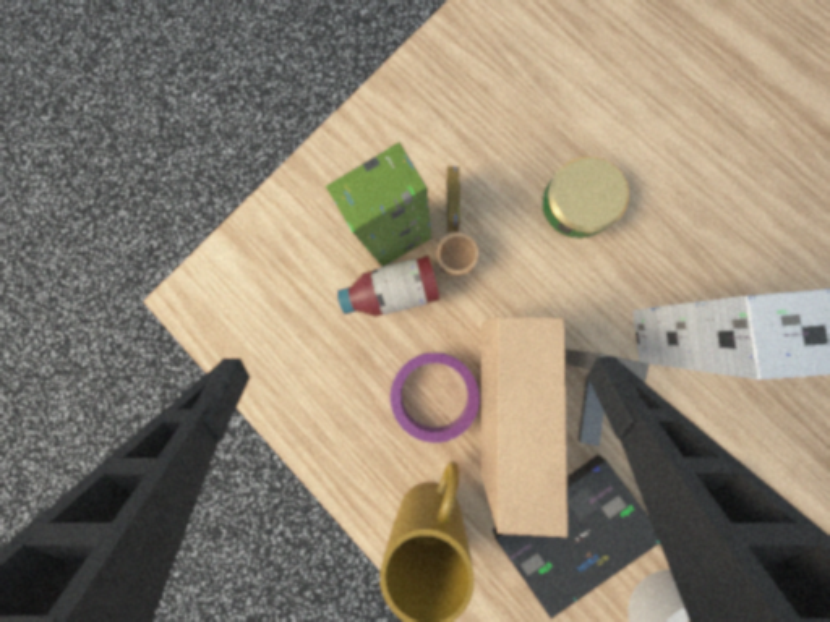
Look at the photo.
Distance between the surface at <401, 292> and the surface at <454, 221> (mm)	98 millimeters
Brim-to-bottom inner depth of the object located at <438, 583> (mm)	101 millimeters
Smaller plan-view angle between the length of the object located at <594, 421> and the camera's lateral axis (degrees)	81°
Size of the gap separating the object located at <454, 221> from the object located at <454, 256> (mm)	11 millimeters
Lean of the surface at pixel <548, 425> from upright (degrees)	90°
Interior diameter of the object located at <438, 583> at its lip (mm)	71 millimeters
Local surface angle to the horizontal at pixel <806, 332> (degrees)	0°
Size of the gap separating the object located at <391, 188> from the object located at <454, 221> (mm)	20 millimeters
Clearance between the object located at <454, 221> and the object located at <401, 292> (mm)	40 millimeters
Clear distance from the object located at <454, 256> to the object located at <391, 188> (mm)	17 millimeters
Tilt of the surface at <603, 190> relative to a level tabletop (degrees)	0°
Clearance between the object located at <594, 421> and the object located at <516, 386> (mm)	52 millimeters
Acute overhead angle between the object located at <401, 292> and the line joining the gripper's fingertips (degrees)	14°
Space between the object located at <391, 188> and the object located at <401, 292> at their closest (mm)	6 millimeters
